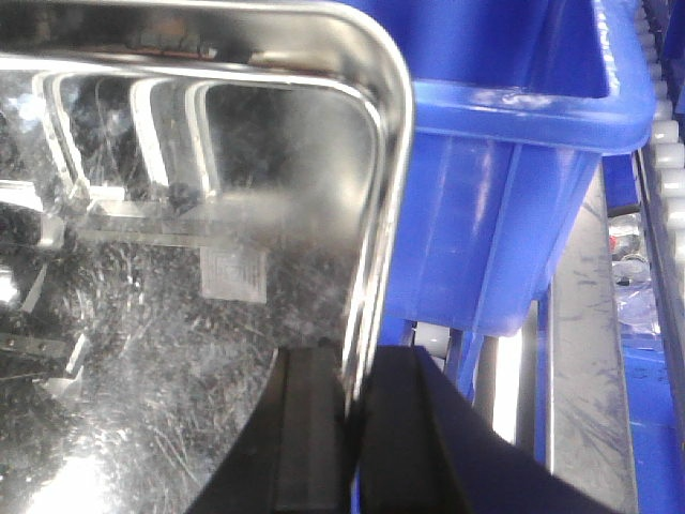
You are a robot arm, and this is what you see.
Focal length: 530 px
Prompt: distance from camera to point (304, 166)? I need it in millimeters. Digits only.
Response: 179

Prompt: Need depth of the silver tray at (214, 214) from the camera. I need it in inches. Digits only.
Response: 7.4

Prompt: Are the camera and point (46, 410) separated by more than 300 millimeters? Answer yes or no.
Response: No

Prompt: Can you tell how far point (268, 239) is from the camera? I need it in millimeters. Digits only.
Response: 182

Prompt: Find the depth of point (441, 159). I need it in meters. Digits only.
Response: 0.242

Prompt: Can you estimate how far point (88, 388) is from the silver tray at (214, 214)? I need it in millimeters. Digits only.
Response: 72

